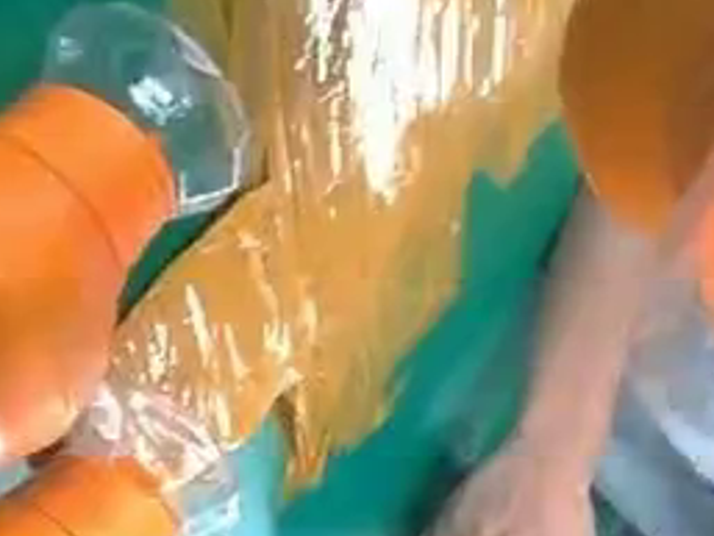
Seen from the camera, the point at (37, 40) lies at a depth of 31.7 centimeters.
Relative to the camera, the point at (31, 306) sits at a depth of 23.8 centimeters.
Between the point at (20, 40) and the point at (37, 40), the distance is 0.6 centimeters.
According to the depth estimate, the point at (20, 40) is 31.1 centimeters from the camera.
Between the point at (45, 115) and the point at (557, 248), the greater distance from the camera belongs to the point at (557, 248).
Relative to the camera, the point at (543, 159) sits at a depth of 73.9 centimeters.
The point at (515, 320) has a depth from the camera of 85.2 centimeters.
